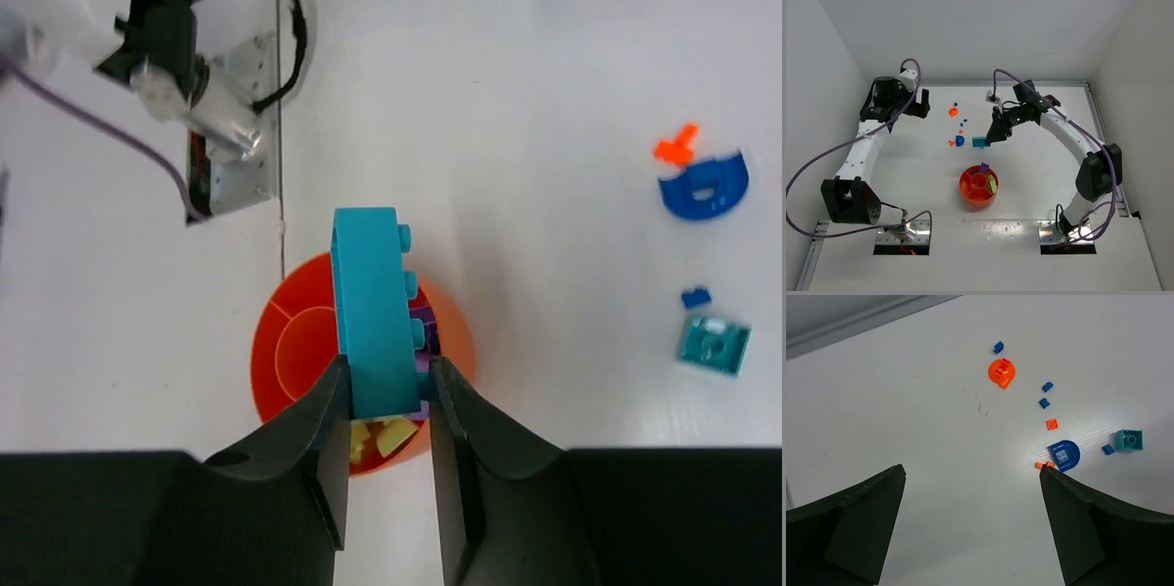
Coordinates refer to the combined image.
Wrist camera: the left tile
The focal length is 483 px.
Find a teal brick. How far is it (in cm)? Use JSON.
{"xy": [373, 307], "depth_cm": 13.9}
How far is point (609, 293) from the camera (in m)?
0.338
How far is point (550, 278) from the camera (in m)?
0.357
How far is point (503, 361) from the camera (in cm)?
36.1
